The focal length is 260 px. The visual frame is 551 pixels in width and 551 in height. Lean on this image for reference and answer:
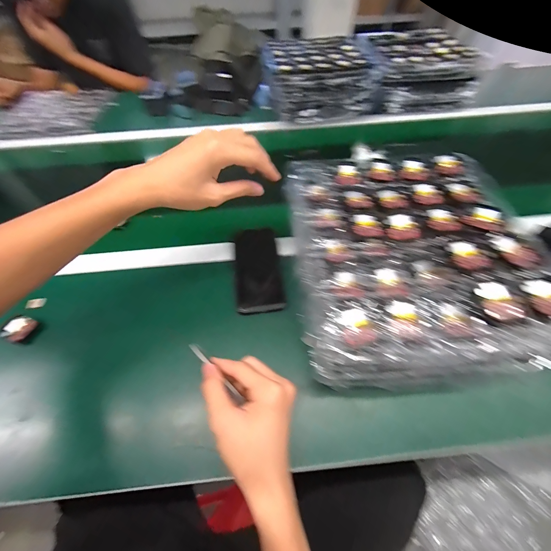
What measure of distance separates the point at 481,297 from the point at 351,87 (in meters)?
0.678

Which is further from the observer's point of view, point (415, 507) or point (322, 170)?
point (415, 507)

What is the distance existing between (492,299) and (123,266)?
20.13 inches

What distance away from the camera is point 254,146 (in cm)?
29.5

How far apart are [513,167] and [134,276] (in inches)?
61.47

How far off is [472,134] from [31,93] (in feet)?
5.836

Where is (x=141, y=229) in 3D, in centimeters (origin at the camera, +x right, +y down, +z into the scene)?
(-27.0, -9.4, 51.8)

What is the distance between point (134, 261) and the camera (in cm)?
44.8

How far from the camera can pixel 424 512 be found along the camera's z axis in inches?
30.30

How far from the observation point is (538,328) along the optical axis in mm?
237

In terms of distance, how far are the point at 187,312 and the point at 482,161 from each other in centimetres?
151.1

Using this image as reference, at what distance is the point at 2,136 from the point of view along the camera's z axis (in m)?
0.717

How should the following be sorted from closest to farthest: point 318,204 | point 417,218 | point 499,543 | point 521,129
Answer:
point 417,218 < point 318,204 < point 499,543 < point 521,129

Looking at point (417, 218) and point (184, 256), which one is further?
point (184, 256)

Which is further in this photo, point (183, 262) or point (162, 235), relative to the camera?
point (162, 235)

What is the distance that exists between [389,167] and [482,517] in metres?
1.002

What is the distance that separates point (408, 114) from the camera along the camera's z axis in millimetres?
762

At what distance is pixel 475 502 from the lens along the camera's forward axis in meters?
0.739

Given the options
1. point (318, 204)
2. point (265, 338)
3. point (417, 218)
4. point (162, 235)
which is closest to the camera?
point (417, 218)

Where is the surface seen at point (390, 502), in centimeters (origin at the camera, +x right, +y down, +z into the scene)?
(19.8, 39.2, 44.3)

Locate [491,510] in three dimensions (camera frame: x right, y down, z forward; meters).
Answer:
(0.613, 0.666, 0.727)

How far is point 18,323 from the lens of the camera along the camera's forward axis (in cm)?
37.8

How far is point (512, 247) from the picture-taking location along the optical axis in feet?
0.904
